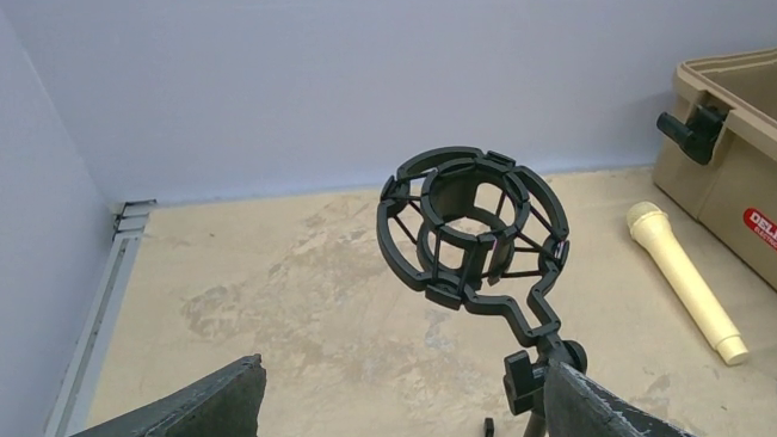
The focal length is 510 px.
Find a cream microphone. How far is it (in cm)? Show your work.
Location: (684, 281)
Edges: (633, 205), (745, 359)
Apparent size = sqrt((745 - 633)**2 + (359 - 205)**2) = 190 px
Actual size ~ 23.1 cm
Distance from the camera = focal length * actual size / apparent size = 510 * 23.1 / 190 = 62.0 cm
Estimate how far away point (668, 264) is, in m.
0.61
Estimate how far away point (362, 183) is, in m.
0.76
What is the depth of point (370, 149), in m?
0.73
